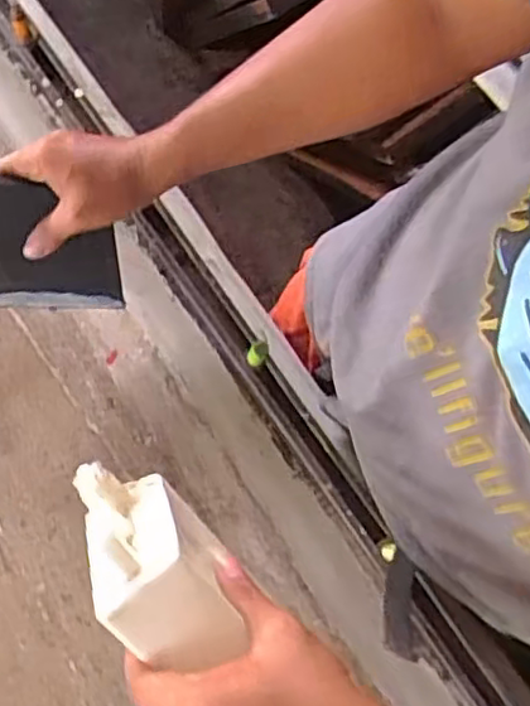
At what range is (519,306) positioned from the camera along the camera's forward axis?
36.2 centimetres

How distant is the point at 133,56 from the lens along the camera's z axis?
4.973 feet

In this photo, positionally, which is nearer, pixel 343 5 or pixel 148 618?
pixel 148 618

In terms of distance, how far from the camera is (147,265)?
2.326 ft

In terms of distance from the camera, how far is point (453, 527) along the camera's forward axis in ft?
1.557

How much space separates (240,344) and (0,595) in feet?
0.957

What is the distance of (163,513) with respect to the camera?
1.497ft

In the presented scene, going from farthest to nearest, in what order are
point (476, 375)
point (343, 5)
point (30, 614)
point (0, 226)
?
point (30, 614) > point (0, 226) > point (343, 5) > point (476, 375)

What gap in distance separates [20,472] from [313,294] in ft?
0.975

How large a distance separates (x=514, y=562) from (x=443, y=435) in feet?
0.243

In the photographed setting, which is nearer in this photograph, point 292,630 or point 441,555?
point 292,630

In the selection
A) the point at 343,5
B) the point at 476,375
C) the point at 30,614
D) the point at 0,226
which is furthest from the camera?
the point at 30,614

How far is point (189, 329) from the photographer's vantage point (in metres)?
0.701

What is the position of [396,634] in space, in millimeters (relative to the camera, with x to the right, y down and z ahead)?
(93, 204, 604)

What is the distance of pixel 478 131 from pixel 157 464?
374 mm

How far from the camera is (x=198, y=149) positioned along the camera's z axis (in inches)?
21.56

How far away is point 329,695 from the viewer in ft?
1.327

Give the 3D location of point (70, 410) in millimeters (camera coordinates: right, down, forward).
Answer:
(-173, 50, 674)

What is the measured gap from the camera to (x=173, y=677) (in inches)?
16.34

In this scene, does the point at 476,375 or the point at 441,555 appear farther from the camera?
the point at 441,555

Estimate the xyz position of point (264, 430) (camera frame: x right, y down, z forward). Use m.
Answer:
(-0.003, 0.066, 0.693)

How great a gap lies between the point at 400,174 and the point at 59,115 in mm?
730

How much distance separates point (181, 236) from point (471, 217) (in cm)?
33.1
